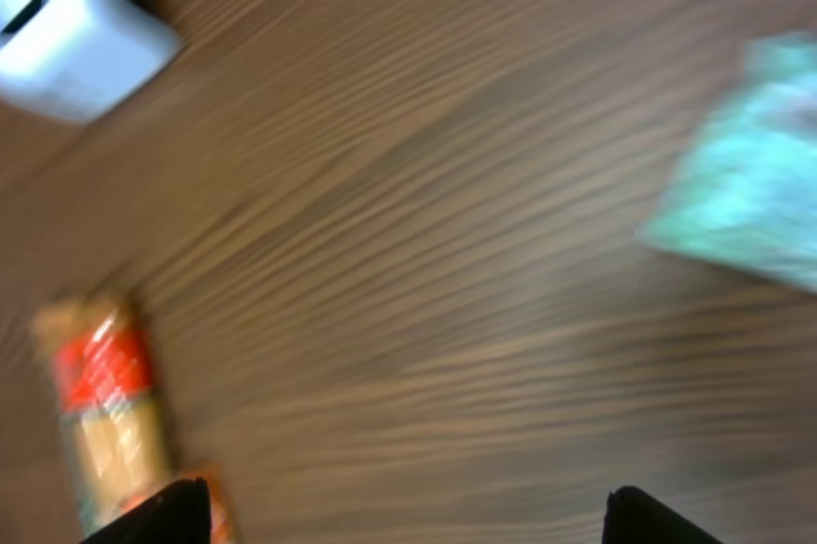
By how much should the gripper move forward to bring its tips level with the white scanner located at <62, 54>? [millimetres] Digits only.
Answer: 266
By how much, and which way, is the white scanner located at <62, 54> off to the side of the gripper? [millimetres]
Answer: left by 194
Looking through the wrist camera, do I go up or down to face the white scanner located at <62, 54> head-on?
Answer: up
